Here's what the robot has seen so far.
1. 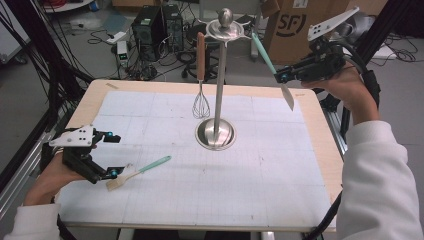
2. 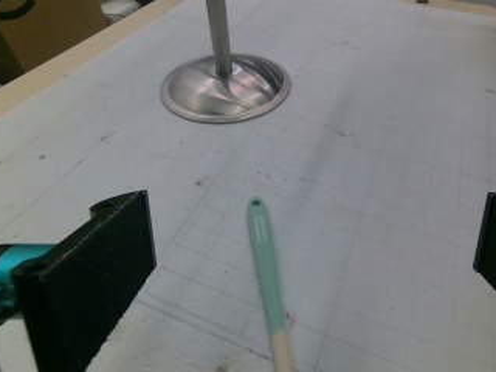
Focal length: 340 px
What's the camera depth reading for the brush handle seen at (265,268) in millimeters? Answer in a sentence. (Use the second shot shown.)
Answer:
Relative to the camera, the brush handle seen at (265,268) sits at a depth of 229 mm.
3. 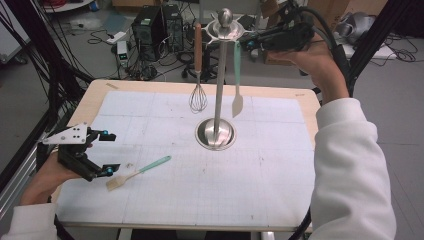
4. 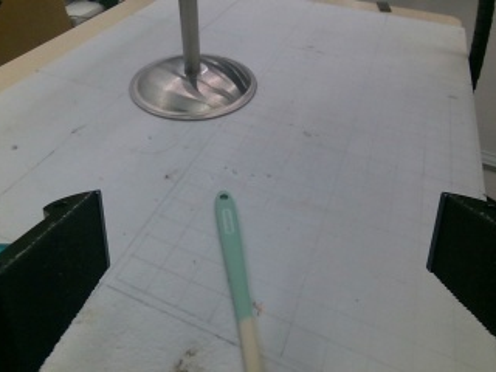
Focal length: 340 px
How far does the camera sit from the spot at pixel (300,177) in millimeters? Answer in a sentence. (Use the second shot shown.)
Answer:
Along the camera's viewing axis, the spot at pixel (300,177) is 290 mm out.
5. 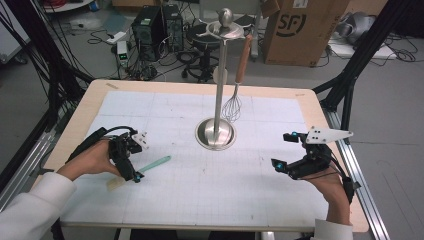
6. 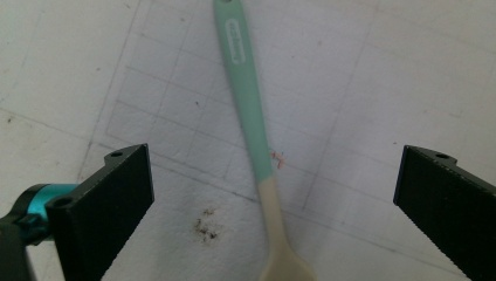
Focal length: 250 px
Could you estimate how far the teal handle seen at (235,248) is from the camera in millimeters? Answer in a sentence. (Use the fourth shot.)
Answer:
Along the camera's viewing axis, the teal handle seen at (235,248) is 240 mm out.
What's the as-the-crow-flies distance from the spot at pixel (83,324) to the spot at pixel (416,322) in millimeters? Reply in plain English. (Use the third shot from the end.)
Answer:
Straight-line distance, the spot at pixel (83,324) to the spot at pixel (416,322): 208 mm.
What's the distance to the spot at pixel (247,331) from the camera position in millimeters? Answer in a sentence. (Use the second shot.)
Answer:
The spot at pixel (247,331) has a depth from the camera of 207 mm.
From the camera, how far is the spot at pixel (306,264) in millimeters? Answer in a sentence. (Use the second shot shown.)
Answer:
Measured from the camera, the spot at pixel (306,264) is 233 mm away.
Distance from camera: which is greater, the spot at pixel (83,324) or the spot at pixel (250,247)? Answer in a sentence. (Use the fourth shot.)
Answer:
Of the spot at pixel (83,324) and the spot at pixel (250,247), the one with the larger depth is the spot at pixel (250,247).
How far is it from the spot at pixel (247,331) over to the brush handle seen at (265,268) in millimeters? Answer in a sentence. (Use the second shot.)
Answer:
Going straight from the spot at pixel (247,331) to the brush handle seen at (265,268) covers 41 mm.
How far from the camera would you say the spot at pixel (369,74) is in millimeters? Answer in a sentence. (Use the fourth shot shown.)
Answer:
The range from the camera to the spot at pixel (369,74) is 431 mm.
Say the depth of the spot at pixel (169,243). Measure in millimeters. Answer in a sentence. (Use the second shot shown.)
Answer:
Looking through the camera, the spot at pixel (169,243) is about 254 mm away.
